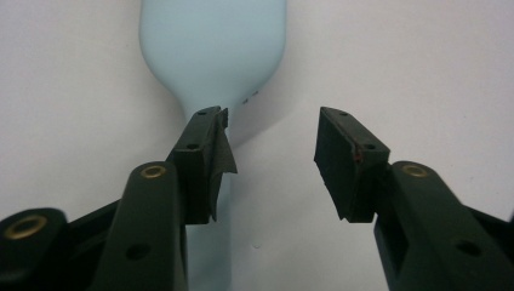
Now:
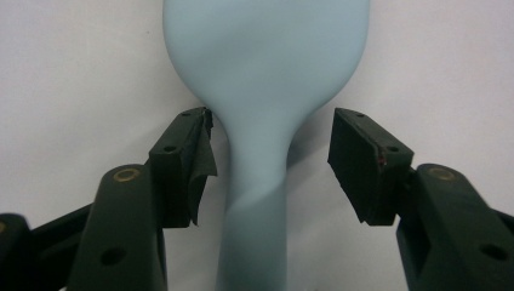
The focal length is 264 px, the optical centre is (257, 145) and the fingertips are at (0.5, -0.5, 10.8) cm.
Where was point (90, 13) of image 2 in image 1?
[80, 31]
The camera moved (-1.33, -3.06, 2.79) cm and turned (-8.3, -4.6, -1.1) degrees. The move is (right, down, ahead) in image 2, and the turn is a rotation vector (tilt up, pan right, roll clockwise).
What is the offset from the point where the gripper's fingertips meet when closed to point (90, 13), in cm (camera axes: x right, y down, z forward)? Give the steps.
Match in image 1: (80, 31)
Lens distortion: small
Without the rotation = (80, 31) rotated by (8.3, 4.6, 1.1) degrees = (100, -14)
Disparity in y = -14 − 13 = -27 px
Pixels from centre = -14 − 145 = -159 px
Depth = (focal length × move down − pixels from centre × move ahead) ÷ disparity = (264 × (-3.06) − (-159) × 2.79) ÷ (-27) = (-807.84 − (-443.61)) ÷ (-27) = -364.23 ÷ (-27) = 13.5 cm
Right of the camera = (x − centre x) × depth ÷ focal length = (90 − 257) × 13.5 ÷ 264 = -8.5 cm
Down from the camera = (y − centre y) × depth ÷ focal length = (13 − 145) × 13.5 ÷ 264 = -6.8 cm
From the fingertips = (right, down, depth) − fingertips = (-8.5, -6.8, 13.5) − (0.5, -0.5, 10.8) = (-9.0, -6.3, 2.7) cm
Would the fingertips close on that exact spot? no
